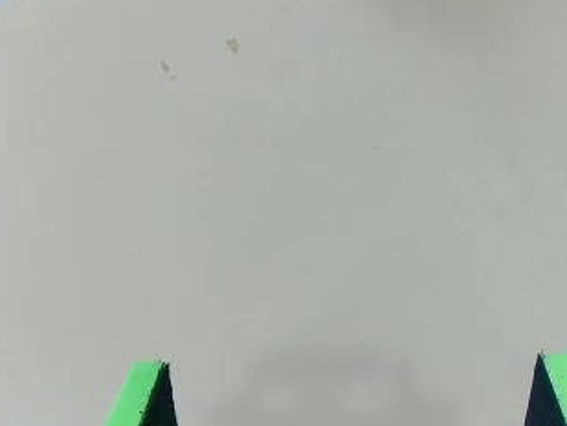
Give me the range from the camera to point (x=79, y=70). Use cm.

Roughly 52.9 cm

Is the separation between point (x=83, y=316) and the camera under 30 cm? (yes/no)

No

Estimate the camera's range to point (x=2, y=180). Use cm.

Roughly 53.5 cm

